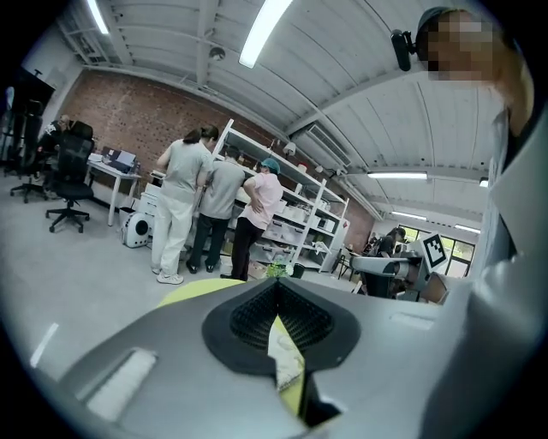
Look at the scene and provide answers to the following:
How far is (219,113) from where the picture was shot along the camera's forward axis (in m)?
1.947

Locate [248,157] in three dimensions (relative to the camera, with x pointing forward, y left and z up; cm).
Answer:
(228.8, 51.9, 110.4)

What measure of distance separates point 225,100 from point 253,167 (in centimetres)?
146.0

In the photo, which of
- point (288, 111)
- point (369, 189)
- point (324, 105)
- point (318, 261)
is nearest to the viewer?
point (324, 105)

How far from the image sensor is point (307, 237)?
8.800 feet

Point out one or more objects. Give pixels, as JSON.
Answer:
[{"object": "bag", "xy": [284, 352]}]

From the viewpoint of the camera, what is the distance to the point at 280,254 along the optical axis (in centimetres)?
223.3

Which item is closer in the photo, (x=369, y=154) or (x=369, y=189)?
(x=369, y=154)

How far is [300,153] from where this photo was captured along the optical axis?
2842mm

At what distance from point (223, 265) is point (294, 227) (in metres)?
1.293

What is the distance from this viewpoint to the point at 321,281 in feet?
8.255

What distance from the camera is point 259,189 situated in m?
1.263

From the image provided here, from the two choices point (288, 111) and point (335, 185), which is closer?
point (288, 111)

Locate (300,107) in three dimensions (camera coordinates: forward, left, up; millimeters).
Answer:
(1902, -428, 1944)

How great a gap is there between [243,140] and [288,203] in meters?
1.474

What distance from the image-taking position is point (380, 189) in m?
3.411

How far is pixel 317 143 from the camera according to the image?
2.330 metres

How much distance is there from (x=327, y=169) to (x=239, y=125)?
239.5 cm
